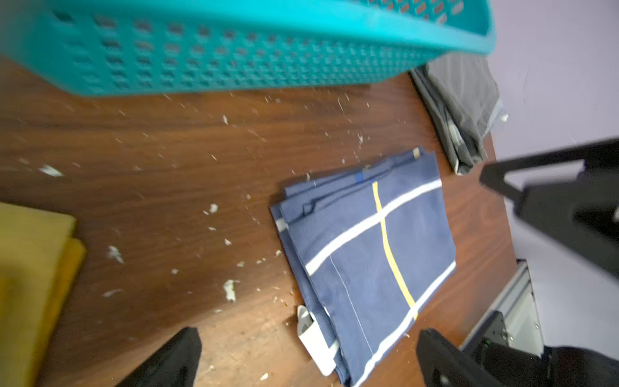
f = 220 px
Question: Can you tell me which is farther away, the spot at [249, 201] or the spot at [216, 40]?
Answer: The spot at [249, 201].

Question: Can you tell me which is farther away, the spot at [282, 58] or the spot at [291, 205]?
Answer: The spot at [291, 205].

Question: The spot at [72, 97]: less than 30 cm from camera? Yes or no?
Answer: Yes.

Question: What's the range from the camera to the spot at [133, 142]?
Answer: About 13.4 cm.

Question: Looking at this photo, what's the depth of the spot at [159, 102]?
Answer: About 14.3 cm.

